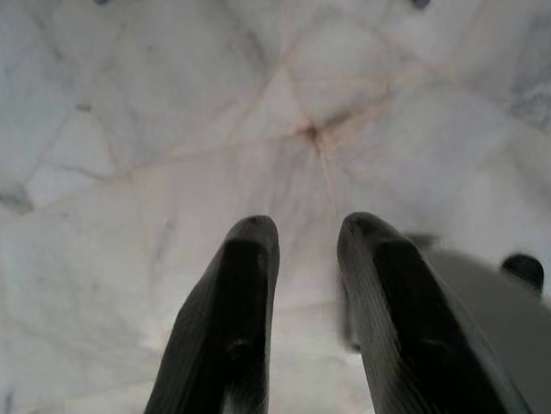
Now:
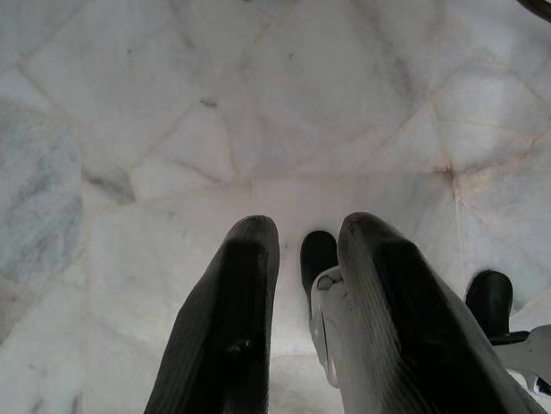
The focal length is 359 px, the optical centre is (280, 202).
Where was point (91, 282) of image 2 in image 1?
[5, 289]
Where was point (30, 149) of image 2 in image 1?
out of view
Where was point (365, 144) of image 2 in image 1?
[228, 118]
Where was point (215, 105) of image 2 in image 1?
[89, 108]
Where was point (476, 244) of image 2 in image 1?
[346, 194]
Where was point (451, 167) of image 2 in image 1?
[313, 125]
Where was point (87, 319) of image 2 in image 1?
[7, 324]
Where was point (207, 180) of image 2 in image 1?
[93, 178]
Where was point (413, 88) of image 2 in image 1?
[266, 56]
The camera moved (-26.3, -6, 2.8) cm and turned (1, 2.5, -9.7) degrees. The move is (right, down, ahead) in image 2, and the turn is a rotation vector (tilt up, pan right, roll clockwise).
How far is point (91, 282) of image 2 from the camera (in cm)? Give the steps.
In image 1: (5, 289)
Lens distortion: small
Corrected for the turn = (5, 289) rotated by (-1, -2.5, 9.7) degrees = (-34, 248)
Disparity in x = -34 - 91 = -125 px
Pixels from centre = -34 - 280 = -314 px
Depth = (focal length * move right - pixels from centre * move ahead) / disparity = (359 * (-26.3) - (-314) * 2.8) / (-125) = (-9441.7 - (-879.2)) / (-125) = -8562.5 / (-125) = 68.5 cm
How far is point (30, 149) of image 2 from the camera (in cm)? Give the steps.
In image 1: out of view, so can't triangulate
Estimated depth ~ 71.1 cm
